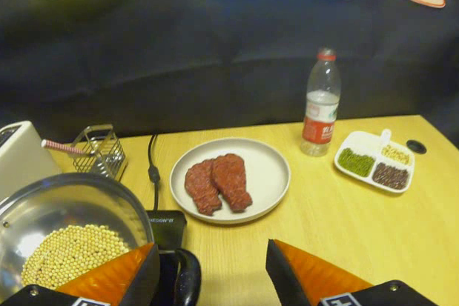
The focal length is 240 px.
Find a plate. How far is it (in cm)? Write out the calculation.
Position in the image: (267, 167)
Endpoints: (170, 181), (289, 181)
Apparent span = 289 − 170 = 119 px
True span ≈ 20.8 cm
Depth = focal length × true span / apparent span = 240 × 20.8 / 119 = 41.9 cm
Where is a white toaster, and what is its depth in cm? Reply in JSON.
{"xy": [10, 163], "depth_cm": 28.6}
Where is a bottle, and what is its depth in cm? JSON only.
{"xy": [322, 92], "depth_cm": 37.5}
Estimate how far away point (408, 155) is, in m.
0.38
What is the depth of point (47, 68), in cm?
42.3
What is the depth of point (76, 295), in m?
0.08
